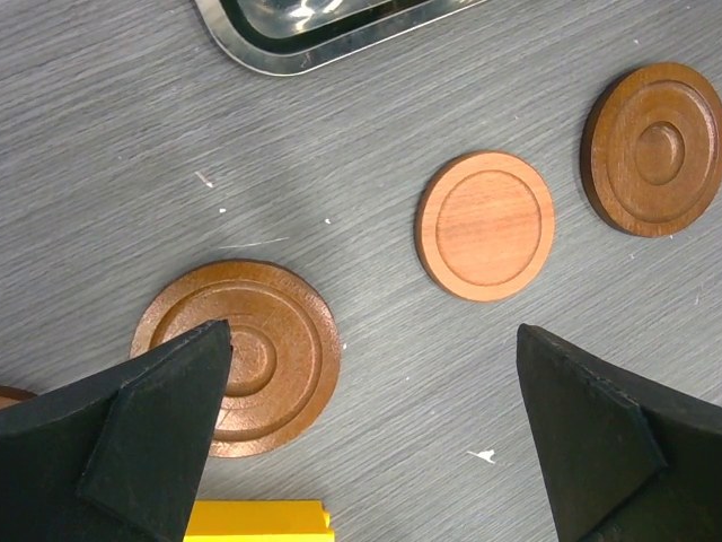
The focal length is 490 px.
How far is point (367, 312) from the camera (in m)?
0.286
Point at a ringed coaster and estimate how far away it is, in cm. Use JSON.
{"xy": [653, 157], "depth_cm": 31.3}
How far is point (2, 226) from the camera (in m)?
0.229
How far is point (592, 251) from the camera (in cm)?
32.1
